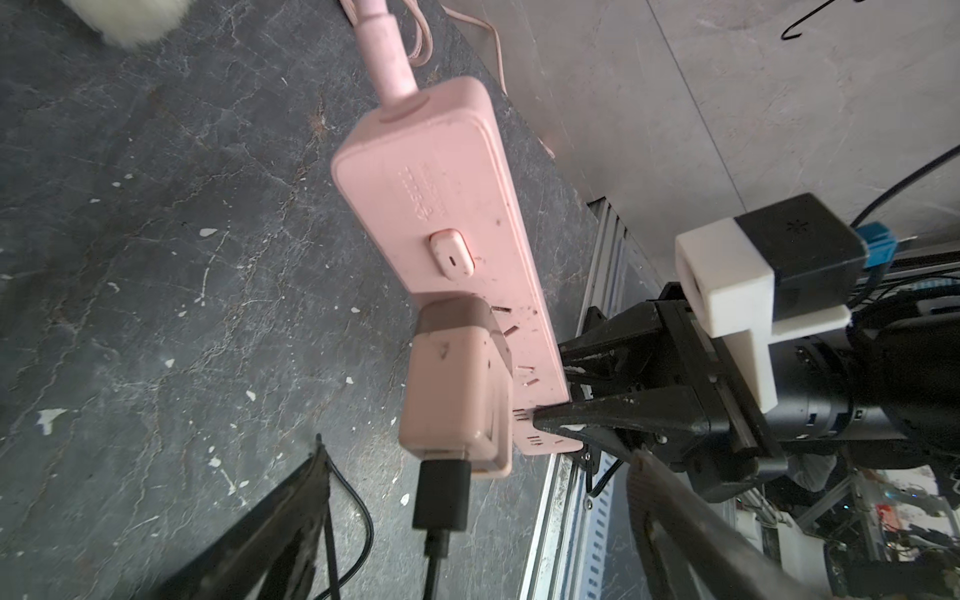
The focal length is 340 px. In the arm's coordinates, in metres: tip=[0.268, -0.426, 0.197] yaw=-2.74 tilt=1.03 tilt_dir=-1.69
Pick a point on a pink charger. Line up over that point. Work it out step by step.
Pink charger: pixel (451, 396)
Where the gripper would land: (478, 476)
Error right in the image ≈ -0.014 m
Error up in the image ≈ 0.020 m
Image right, in the arm's axes = (cos(yaw), sin(yaw)) = (cos(-2.74), sin(-2.74)) = (-0.920, -0.391)
Image up, in the arm's axes = (-sin(yaw), cos(yaw)) = (0.391, -0.920)
Move = error right × image right + error up × image up = -0.014 × (-0.920, -0.391) + 0.020 × (0.391, -0.920) = (0.021, -0.013) m
New position = tip + move = (0.268, -0.426) + (0.021, -0.013) = (0.289, -0.439) m
Length of the move = √(0.021² + (-0.013)²) = 0.025 m
Already lined up (within 0.02 m)? 0.025 ≥ 0.02, so no
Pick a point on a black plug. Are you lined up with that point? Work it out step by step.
Black plug: pixel (441, 493)
Where the gripper would land: (478, 476)
Error right in the image ≈ -0.014 m
Error up in the image ≈ -0.002 m
Image right, in the arm's axes = (cos(yaw), sin(yaw)) = (cos(-2.74), sin(-2.74)) = (-0.920, -0.391)
Image up, in the arm's axes = (-sin(yaw), cos(yaw)) = (0.391, -0.920)
Move = error right × image right + error up × image up = -0.014 × (-0.920, -0.391) + (-0.002) × (0.391, -0.920) = (0.012, 0.007) m
New position = tip + move = (0.268, -0.426) + (0.012, 0.007) = (0.280, -0.419) m
Length of the move = √(0.012² + 0.007²) = 0.014 m
Lined up (within 0.02 m)? 0.014 < 0.02, so yes
